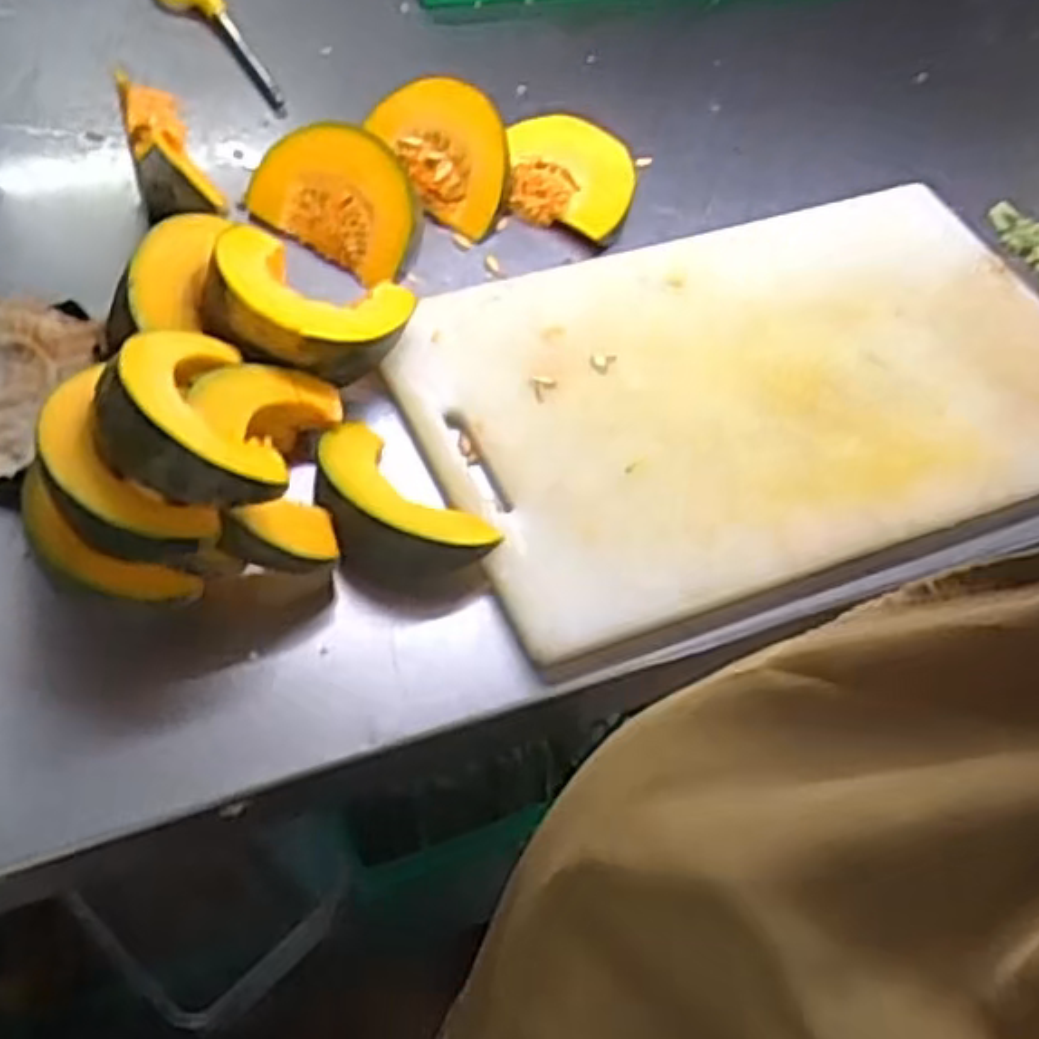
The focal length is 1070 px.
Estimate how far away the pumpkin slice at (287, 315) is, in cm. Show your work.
Edge pixels: (208, 266), (396, 343)
Physical size ≈ 11.7 cm
Size in pixels = √((396 − 208)² + (343 − 266)²) = 203 px
Distance from the camera = focal length × physical size ÷ size in pixels = 1070 × 11.7 ÷ 203 = 61.7 cm
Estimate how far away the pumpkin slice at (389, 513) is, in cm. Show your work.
Edge pixels: (320, 434), (480, 560)
Physical size ≈ 10.6 cm
Size in pixels = √((480 − 320)² + (560 − 434)²) = 204 px
Distance from the camera = focal length × physical size ÷ size in pixels = 1070 × 10.6 ÷ 204 = 55.6 cm
